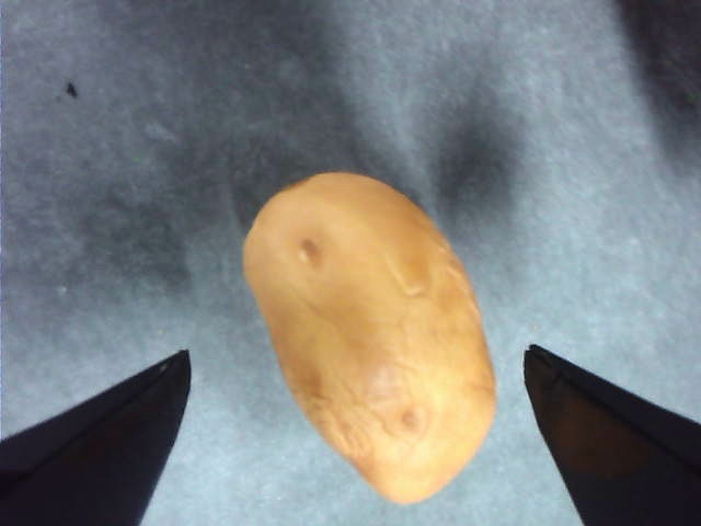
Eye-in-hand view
> Would the potato at (x=372, y=330) be more than 0.06 m from the camera in this shot? Return JSON.
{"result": true}
> Would point (x=37, y=356) be more than 0.08 m from the camera in this shot? Return JSON.
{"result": true}
> Would point (x=659, y=244) be more than 0.1 m from the camera in this shot? Return JSON.
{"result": true}
> Would point (x=184, y=339) be more than 0.22 m from the camera in this shot? Return JSON.
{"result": false}
> Would point (x=539, y=66) be more than 0.094 m from the camera in this shot? Return JSON.
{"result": true}
